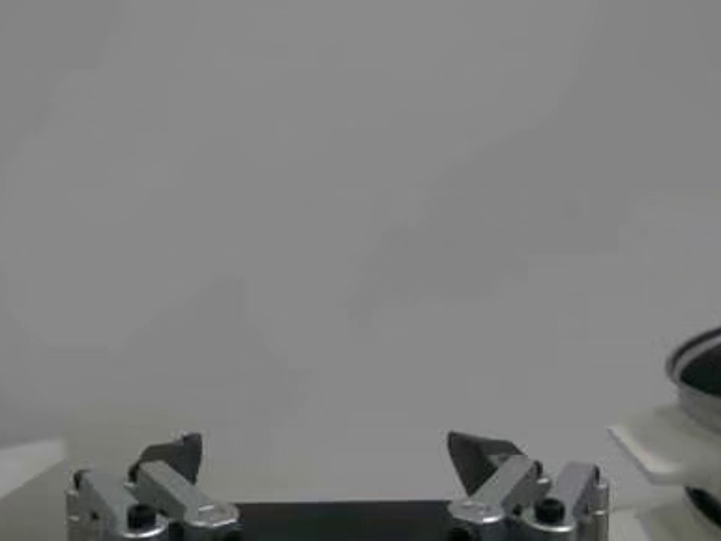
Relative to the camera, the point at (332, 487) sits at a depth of 69.7 cm.
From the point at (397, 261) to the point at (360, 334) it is 9.0 cm.
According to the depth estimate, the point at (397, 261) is 68.1 cm from the camera.
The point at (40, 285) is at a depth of 70.7 cm.
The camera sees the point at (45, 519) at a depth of 72.1 cm.
